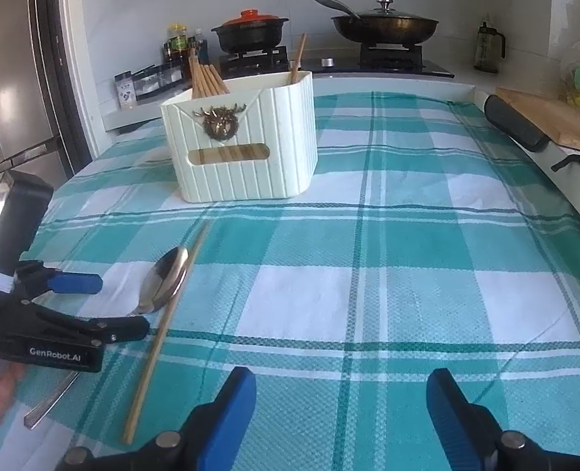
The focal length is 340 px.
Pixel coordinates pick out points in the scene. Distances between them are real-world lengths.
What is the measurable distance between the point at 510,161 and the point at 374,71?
1.647 ft

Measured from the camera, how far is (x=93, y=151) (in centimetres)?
88.5

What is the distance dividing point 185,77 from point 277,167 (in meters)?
1.044

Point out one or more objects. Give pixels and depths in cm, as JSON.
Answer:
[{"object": "pot", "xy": [250, 30], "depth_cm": 90.0}, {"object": "desk", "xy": [400, 258], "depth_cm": 26.5}, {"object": "lidded pan", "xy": [385, 24], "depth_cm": 76.7}]

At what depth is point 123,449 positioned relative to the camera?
15.6cm

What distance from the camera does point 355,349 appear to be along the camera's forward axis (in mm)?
200

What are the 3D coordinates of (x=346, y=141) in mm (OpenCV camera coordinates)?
(83, -144, 496)

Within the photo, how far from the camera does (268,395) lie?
18.1 centimetres

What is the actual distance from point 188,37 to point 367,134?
1.062m

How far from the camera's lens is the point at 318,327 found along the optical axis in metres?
0.220

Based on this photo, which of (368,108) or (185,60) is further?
(185,60)

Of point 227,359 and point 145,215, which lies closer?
point 227,359

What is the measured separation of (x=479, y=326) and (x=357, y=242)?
5.08 inches

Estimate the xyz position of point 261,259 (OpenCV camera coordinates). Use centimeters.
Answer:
(-2.4, 2.1, 28.8)

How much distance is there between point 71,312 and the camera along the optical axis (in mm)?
267

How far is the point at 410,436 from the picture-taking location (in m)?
0.146

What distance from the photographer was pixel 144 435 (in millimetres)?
164

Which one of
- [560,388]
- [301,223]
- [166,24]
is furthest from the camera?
[166,24]
